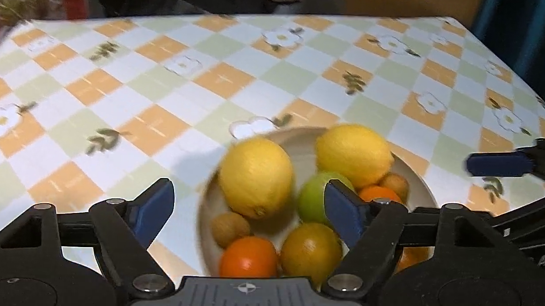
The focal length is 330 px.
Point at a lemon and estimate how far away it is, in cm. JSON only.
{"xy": [256, 178], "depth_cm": 22.4}
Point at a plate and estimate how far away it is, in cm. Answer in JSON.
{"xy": [207, 206], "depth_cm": 23.9}
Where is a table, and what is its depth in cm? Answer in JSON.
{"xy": [122, 91], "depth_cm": 36.7}
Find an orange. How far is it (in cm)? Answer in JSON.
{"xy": [249, 258], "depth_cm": 19.3}
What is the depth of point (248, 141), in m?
0.25
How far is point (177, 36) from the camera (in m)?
0.47
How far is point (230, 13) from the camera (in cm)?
118.1
